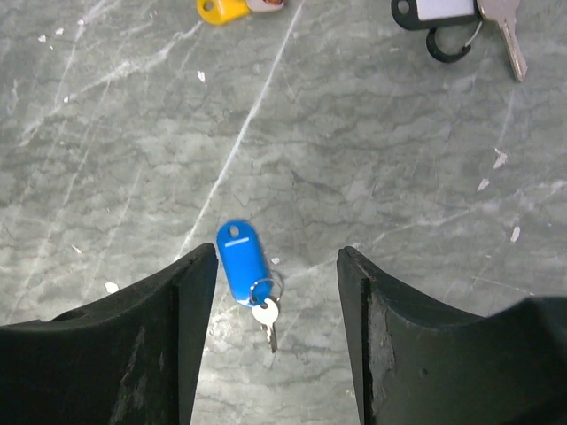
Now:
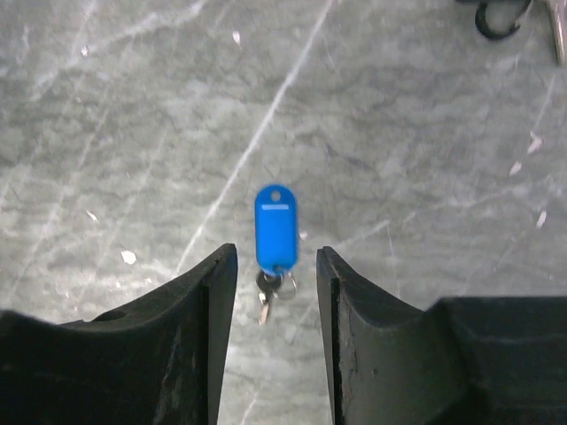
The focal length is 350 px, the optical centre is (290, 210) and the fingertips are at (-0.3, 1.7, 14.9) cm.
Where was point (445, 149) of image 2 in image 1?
[409, 169]
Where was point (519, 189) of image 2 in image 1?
[489, 205]
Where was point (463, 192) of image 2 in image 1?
[432, 211]
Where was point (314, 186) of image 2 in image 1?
[283, 212]
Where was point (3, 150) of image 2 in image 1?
out of view
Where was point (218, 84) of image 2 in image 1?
[187, 121]
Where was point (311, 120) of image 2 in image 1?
[276, 149]
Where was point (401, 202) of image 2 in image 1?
[369, 223]
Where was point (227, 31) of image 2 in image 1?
[192, 71]
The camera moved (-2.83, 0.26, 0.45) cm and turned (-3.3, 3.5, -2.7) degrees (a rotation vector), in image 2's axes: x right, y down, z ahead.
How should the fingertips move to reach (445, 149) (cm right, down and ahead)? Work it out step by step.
Match in image 1: (409, 169)
Lens distortion: small
With the camera's turn undone = (409, 169) rotated by (3.3, -3.5, 2.7) degrees = (389, 154)
Shift in x = 389 - 445 = -56 px
Pixels from centre = 389 - 290 = 99 px
Depth = (focal length * move right - pixels from centre * move ahead) / shift = (350 * (-2.83) - 99 * 0.45) / (-56) = (-990.5 - 44.55) / (-56) = -1035.05 / (-56) = 18.5 cm
Right of the camera = (x - centre x) * depth / focal length = (445 - 290) * 18.5 / 350 = 8.2 cm
Down from the camera = (y - centre y) * depth / focal length = (149 - 210) * 18.5 / 350 = -3.2 cm
From the fingertips = (right, down, depth) - fingertips = (8.2, -3.2, 18.5) - (-0.3, 1.7, 14.9) = (8.5, -4.9, 3.6) cm
Between the fingers? no
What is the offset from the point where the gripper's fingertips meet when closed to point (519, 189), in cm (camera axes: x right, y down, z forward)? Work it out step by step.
Match in image 1: (489, 205)
Lens distortion: small
With the camera's turn undone = (489, 205) rotated by (3.3, -3.5, 2.7) degrees = (462, 194)
Shift in x = 462 - 519 = -57 px
Pixels from centre = 462 - 290 = 172 px
Depth = (focal length * move right - pixels from centre * move ahead) / shift = (350 * (-2.83) - 172 * 0.45) / (-57) = (-990.5 - 77.4) / (-57) = -1067.9 / (-57) = 18.7 cm
Right of the camera ≈ 12.4 cm
Down from the camera ≈ -1.1 cm
From the fingertips = (right, down, depth) - fingertips = (12.4, -1.1, 18.7) - (-0.3, 1.7, 14.9) = (12.7, -2.8, 3.8) cm
Between the fingers? no
